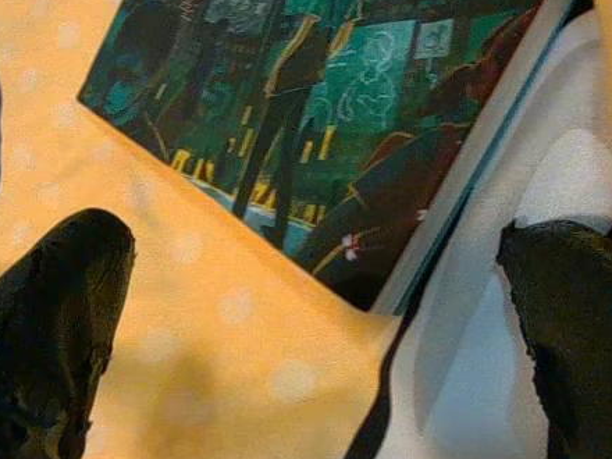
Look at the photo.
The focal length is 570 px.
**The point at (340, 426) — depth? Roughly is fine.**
~12 cm

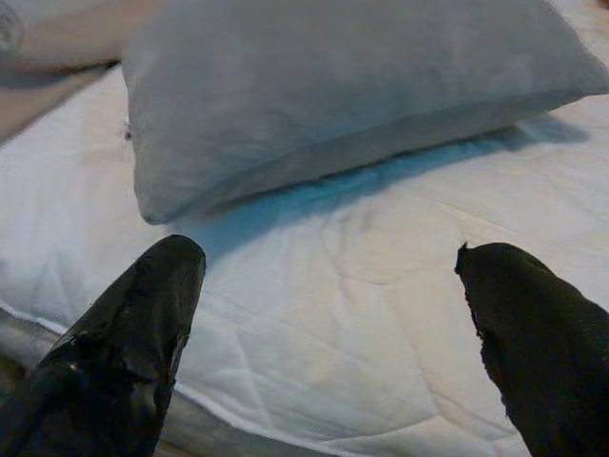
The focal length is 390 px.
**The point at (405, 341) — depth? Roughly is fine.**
~28 cm

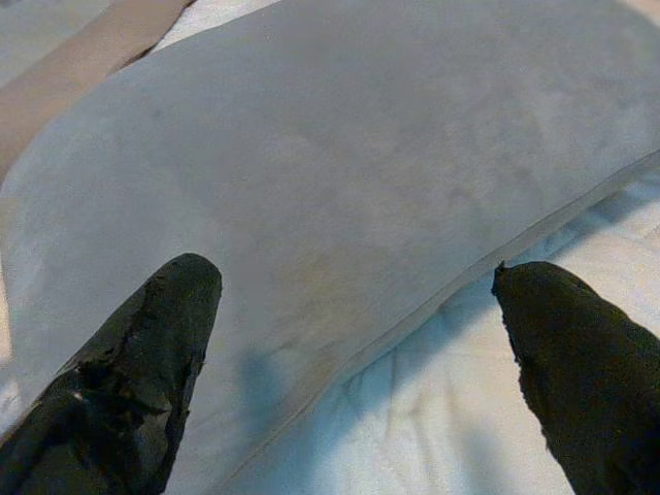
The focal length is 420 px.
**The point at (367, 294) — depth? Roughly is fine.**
~16 cm

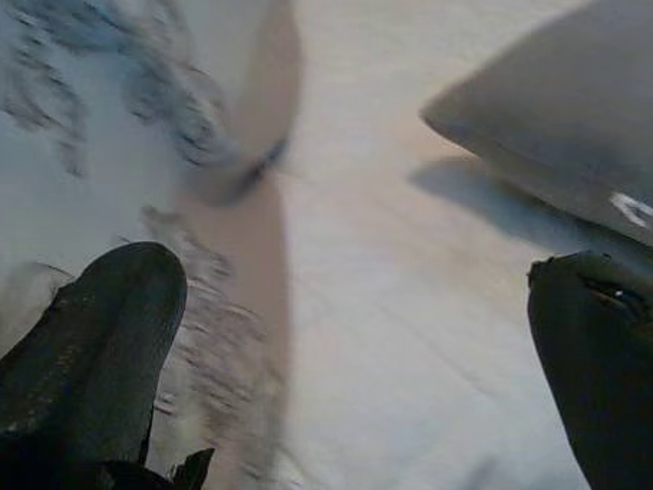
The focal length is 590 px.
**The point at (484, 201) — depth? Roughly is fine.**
~45 cm

